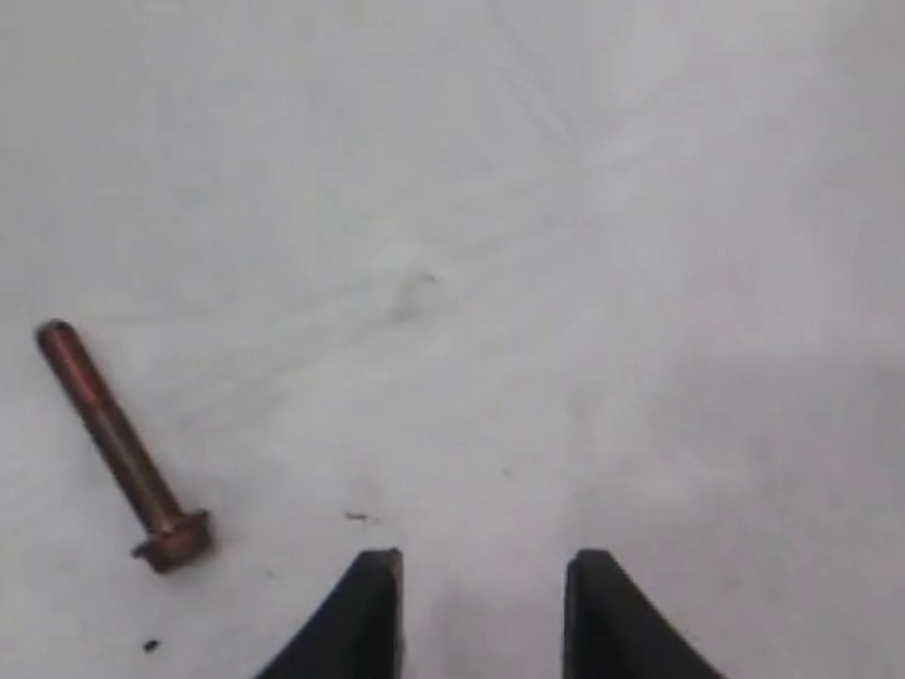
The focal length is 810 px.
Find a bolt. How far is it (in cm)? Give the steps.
Pixel: (119, 449)
Opposite edges: (84, 344), (185, 565)
Size in pixels = √((185 − 84)² + (565 − 344)²) = 243 px
Real size ≈ 6.1 cm
Distance from the camera = focal length × real size ÷ size in pixels = 810 × 6.1 ÷ 243 = 20.3 cm
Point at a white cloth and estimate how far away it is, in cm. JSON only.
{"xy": [641, 250], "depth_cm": 21.6}
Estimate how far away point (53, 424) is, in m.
0.205
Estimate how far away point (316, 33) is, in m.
0.207
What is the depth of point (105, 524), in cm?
20.7
